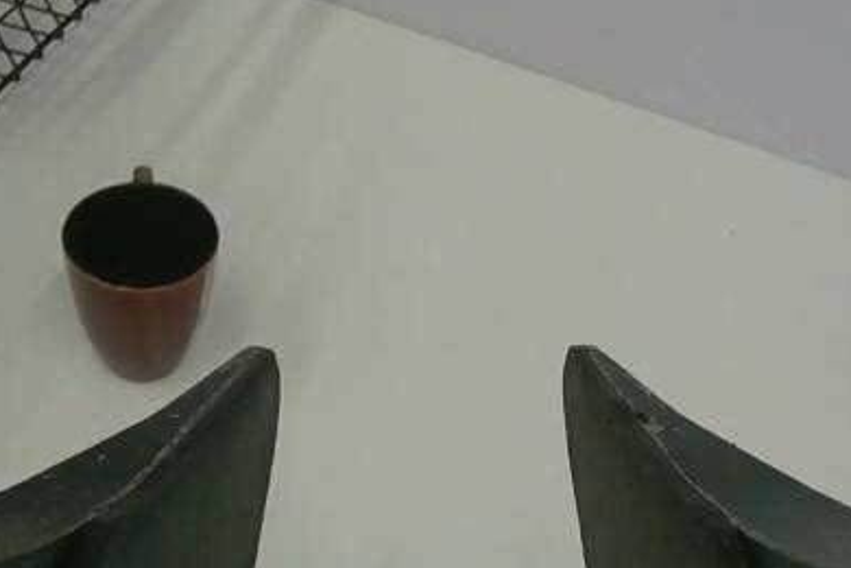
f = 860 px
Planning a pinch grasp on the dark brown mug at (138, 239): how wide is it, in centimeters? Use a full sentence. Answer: For the dark brown mug at (138, 239), the width is 6.8cm.
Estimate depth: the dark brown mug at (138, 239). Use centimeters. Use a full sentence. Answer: Looking through the camera, the dark brown mug at (138, 239) is about 40.9cm away.
